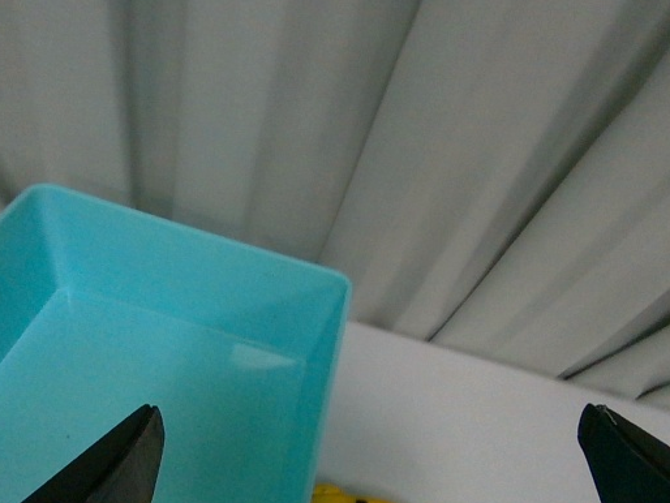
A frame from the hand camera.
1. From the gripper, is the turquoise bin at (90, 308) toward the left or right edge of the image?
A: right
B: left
B
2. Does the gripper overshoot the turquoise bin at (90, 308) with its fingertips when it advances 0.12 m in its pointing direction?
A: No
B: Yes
A
